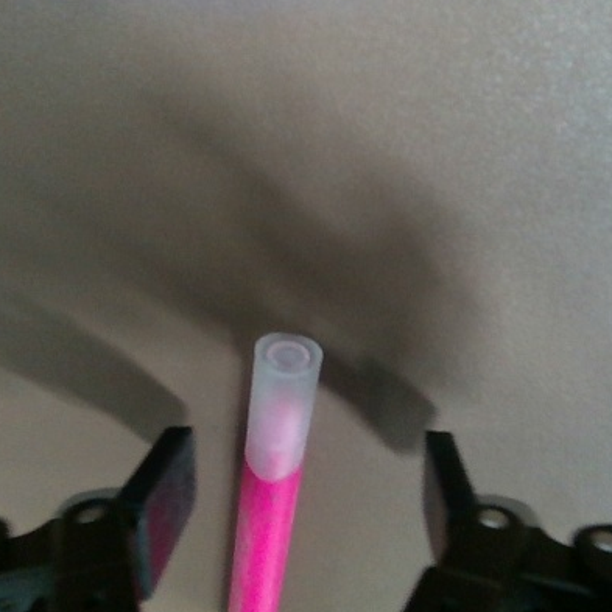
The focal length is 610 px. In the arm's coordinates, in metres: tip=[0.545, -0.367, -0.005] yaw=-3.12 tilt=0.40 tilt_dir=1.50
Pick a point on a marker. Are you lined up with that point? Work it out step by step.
Marker: at (268, 514)
Going straight down, the gripper lands at: (307, 483)
Error right in the picture ≈ -0.010 m
Error up in the picture ≈ -0.005 m
Picture right, in the arm's axes = (cos(yaw), sin(yaw)) = (cos(-3.12), sin(-3.12)) = (-1.000, -0.022)
Picture up, in the arm's axes = (-sin(yaw), cos(yaw)) = (0.022, -1.000)
Move = error right × picture right + error up × picture up = -0.010 × (-1.000, -0.022) + (-0.005) × (0.022, -1.000) = (0.010, 0.005) m
Target = tip + move = (0.545, -0.367) + (0.010, 0.005) = (0.555, -0.362) m
Distance to move = √(0.010² + 0.005²) = 0.011 m
Lined up (within 0.02 m)? 0.011 < 0.02, so yes
